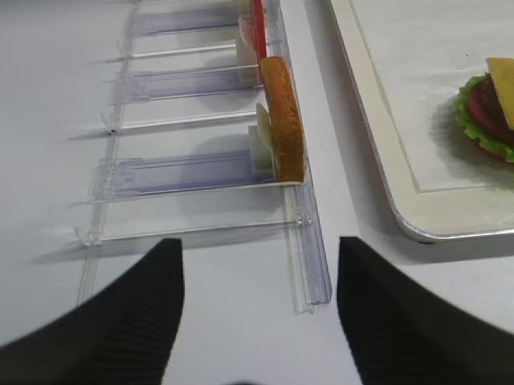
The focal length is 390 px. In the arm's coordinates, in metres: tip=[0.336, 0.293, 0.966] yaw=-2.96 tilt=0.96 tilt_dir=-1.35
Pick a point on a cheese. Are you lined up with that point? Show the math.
Cheese: pixel (500, 67)
Going straight down, the gripper lands at: (270, 356)
Gap right in the picture ≈ 0.195 m
Gap up in the picture ≈ 0.208 m
Picture right, in the arm's axes = (cos(yaw), sin(yaw)) = (cos(-2.96), sin(-2.96)) = (-0.984, -0.181)
Picture up, in the arm's axes = (-sin(yaw), cos(yaw)) = (0.181, -0.984)
Move = gap right · picture right + gap up · picture up = 0.195 · (-0.984, -0.181) + 0.208 · (0.181, -0.984) = (-0.154, -0.240) m
Target = tip + move = (0.336, 0.293) + (-0.154, -0.240) = (0.182, 0.053) m
Length of the move = √((-0.154)² + (-0.240)²) = 0.285 m
Lined up (within 0.02 m)? 0.285 ≥ 0.02, so no
